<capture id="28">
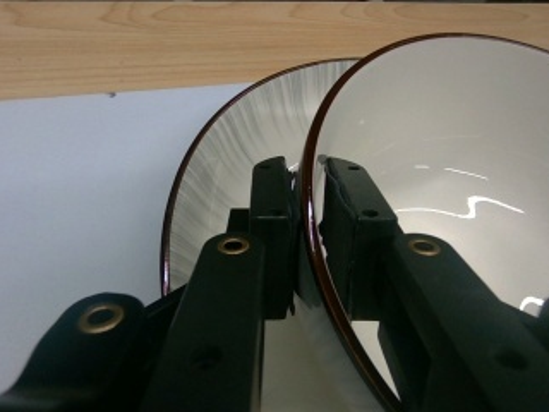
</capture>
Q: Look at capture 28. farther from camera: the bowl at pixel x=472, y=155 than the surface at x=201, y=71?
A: no
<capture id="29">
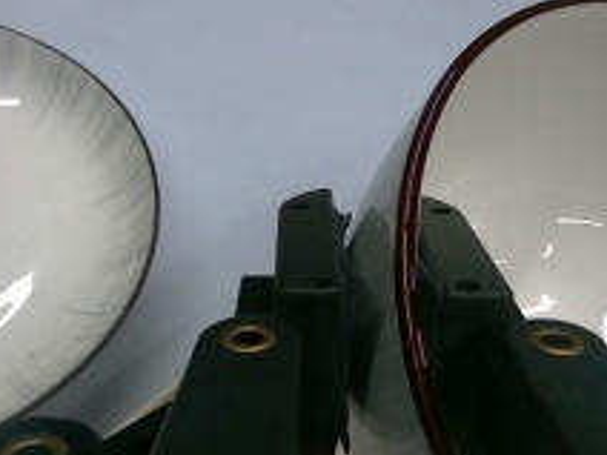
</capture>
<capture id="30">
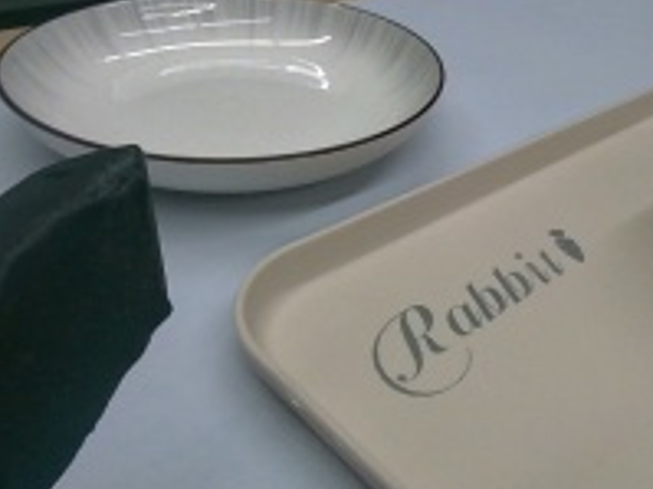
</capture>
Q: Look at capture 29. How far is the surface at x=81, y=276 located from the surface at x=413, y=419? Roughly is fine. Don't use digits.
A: seven inches
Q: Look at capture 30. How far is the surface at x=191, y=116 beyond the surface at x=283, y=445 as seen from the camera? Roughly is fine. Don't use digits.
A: five inches
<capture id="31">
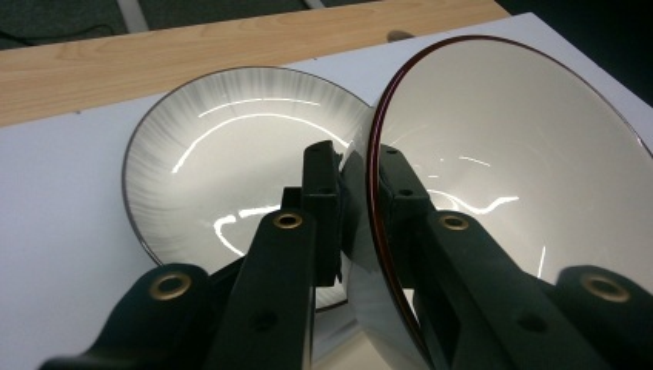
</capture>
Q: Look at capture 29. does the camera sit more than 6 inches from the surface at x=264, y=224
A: yes
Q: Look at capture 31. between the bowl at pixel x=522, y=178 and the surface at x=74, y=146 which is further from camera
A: the surface at x=74, y=146
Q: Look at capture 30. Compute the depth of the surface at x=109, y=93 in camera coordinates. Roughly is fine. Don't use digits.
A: thirteen inches
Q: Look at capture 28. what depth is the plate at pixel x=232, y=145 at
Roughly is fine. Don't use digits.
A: five inches
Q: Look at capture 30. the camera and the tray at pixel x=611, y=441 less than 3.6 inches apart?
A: no
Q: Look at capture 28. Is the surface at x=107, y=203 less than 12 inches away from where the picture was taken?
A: yes
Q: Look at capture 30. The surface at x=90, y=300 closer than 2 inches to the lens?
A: no
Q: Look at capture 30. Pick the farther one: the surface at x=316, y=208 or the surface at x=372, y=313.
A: the surface at x=316, y=208
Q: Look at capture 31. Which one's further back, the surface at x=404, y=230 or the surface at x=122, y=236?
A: the surface at x=122, y=236
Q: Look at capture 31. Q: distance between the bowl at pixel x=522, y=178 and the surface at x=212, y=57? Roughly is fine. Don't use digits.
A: twelve inches
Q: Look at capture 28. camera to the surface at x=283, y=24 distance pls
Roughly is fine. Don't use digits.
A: ten inches
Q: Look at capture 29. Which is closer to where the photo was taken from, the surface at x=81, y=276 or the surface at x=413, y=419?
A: the surface at x=413, y=419
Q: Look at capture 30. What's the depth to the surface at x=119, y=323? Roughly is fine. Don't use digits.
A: three inches
